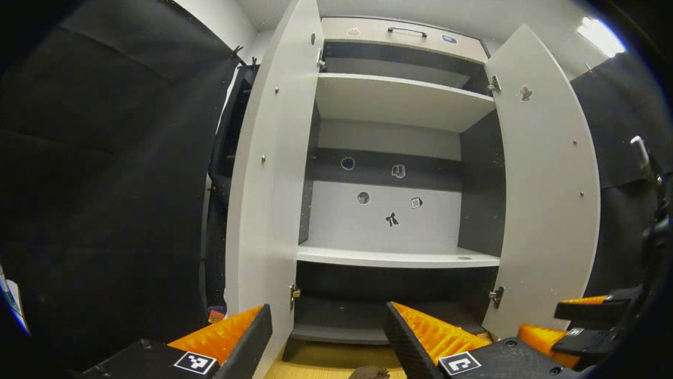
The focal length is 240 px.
point <504, 268> camera distance: 407 mm
point <206, 238> depth value: 1002 mm
range to point <181, 56>: 707 mm
point <408, 224> or point <400, 92> farther away: point <408, 224>
depth reading for point <299, 374>: 360 mm
